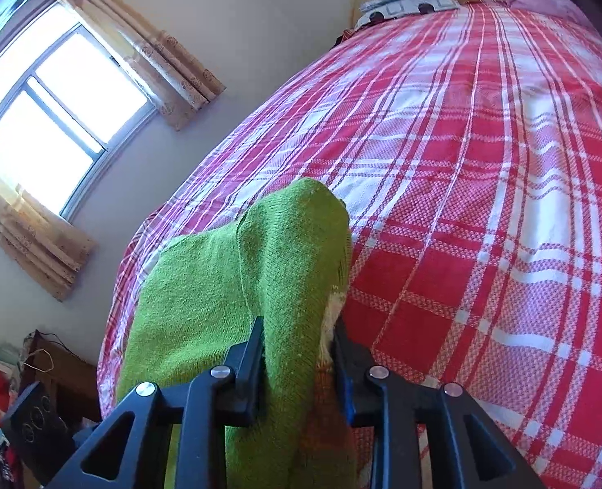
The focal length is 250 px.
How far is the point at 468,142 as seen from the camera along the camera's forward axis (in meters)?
0.14

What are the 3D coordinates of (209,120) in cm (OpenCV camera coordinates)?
(-52.1, -72.4, 125.5)

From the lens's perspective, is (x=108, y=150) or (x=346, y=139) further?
(x=108, y=150)

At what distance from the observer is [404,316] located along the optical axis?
0.356ft

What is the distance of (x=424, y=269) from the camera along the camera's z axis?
0.12 m

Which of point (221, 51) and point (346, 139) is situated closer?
point (346, 139)

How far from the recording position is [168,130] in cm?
115.1

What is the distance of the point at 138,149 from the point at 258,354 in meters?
1.44

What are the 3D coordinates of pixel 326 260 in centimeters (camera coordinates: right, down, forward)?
(1.1, 0.7, 10.6)

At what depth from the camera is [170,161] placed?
1205 mm

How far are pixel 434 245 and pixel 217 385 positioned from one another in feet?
0.39

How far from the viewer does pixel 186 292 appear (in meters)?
0.17

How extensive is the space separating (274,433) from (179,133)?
1.48 m

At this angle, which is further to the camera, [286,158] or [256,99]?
[256,99]

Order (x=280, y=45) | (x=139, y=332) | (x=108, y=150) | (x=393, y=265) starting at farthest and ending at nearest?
(x=280, y=45)
(x=108, y=150)
(x=139, y=332)
(x=393, y=265)

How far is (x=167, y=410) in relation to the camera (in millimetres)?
57

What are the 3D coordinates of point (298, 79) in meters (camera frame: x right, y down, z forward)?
(-0.004, -0.467, 0.598)

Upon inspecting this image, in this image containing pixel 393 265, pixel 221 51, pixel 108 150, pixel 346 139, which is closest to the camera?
pixel 393 265

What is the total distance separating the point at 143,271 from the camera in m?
0.38

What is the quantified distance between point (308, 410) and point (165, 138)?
146.8 centimetres

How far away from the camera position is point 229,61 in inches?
47.38

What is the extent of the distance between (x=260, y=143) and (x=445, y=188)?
31.1cm

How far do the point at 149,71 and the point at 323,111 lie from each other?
4.230ft
